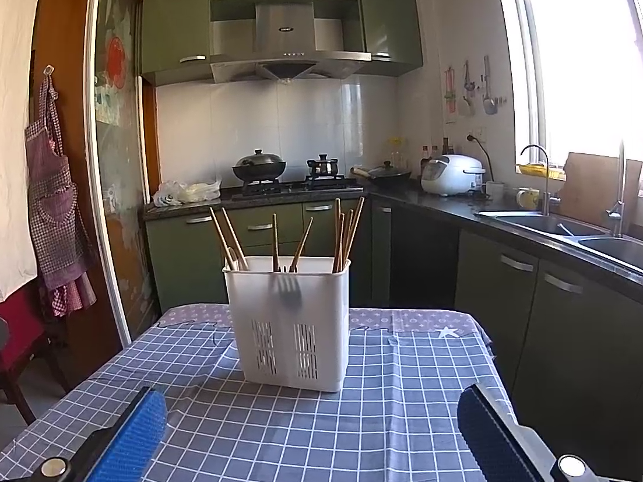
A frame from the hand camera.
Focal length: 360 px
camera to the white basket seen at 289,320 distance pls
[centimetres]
Maybe 40.3 cm.
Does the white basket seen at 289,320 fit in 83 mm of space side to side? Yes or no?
no
